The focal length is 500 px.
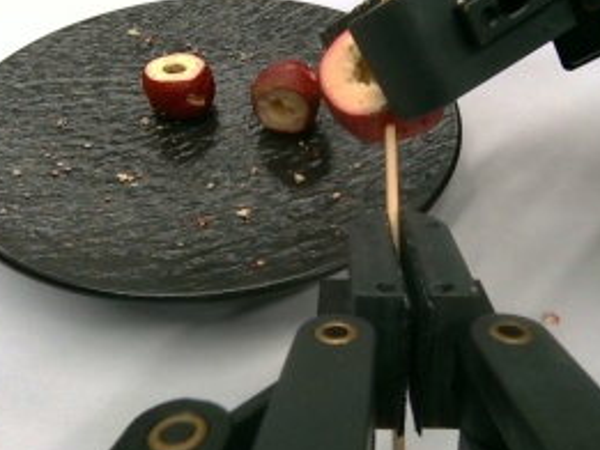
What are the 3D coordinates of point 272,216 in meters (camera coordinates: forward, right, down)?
(0.186, -0.010, -0.003)

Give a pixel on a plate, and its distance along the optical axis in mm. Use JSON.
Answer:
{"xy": [28, 180], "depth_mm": 195}

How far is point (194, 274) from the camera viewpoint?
159mm

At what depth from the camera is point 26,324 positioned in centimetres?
17.1

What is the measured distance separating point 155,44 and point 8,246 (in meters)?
0.15

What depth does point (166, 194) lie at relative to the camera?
19.7cm

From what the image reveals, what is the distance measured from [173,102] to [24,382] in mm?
123

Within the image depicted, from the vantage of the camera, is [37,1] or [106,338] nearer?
[106,338]

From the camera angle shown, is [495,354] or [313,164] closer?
[495,354]

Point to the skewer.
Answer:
[389, 175]

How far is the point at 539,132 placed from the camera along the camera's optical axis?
0.24m

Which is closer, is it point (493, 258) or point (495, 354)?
point (495, 354)

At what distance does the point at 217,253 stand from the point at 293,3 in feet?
0.59

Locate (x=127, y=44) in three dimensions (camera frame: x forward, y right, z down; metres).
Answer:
(0.264, -0.088, -0.093)

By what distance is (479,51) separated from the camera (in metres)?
0.10

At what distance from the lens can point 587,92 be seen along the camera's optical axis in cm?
26.4

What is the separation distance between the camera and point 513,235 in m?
0.19

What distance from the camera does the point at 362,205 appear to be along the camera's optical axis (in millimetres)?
185

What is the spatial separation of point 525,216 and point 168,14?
21.4cm
